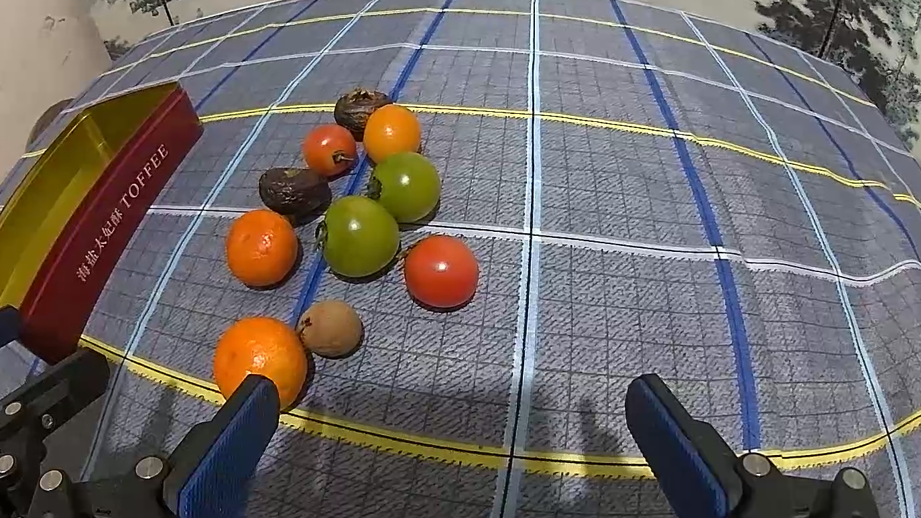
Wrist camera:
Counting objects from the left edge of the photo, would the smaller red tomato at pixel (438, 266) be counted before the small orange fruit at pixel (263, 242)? no
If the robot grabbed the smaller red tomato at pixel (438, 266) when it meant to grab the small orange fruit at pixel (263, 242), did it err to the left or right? right
